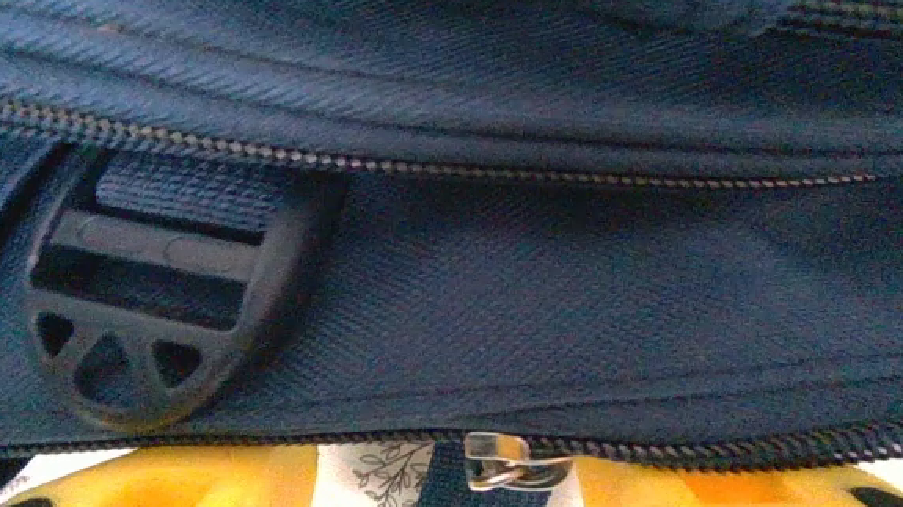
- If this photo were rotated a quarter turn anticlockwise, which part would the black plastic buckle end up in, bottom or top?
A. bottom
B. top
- A
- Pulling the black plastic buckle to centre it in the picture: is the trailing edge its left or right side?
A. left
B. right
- A
